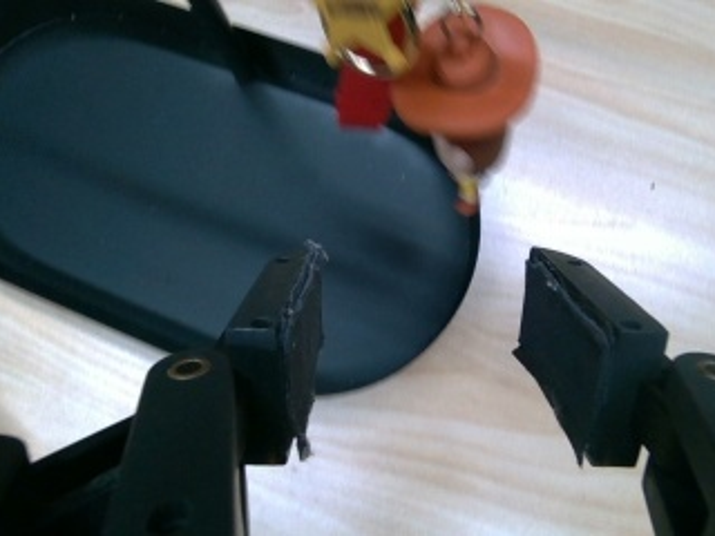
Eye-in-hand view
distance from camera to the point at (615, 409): 75 millimetres
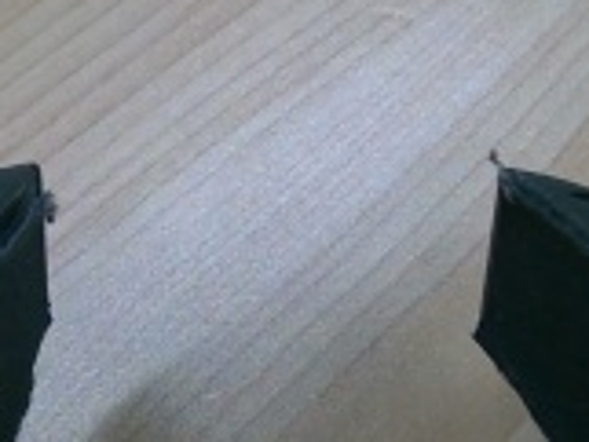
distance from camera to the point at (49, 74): 153 millimetres
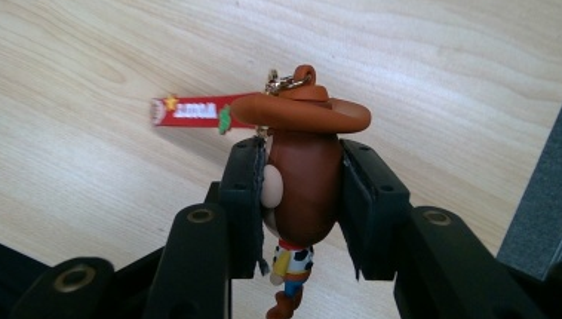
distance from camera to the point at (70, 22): 213 millimetres
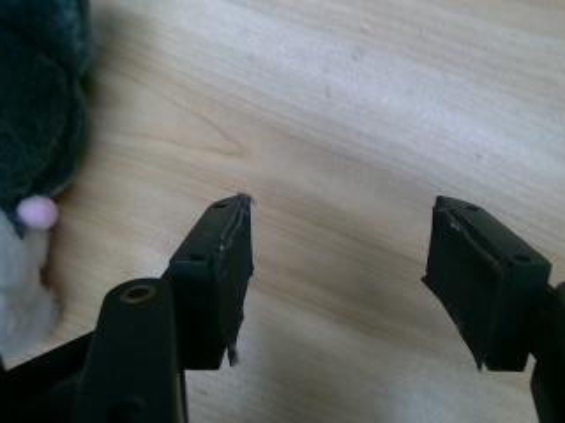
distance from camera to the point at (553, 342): 64 millimetres
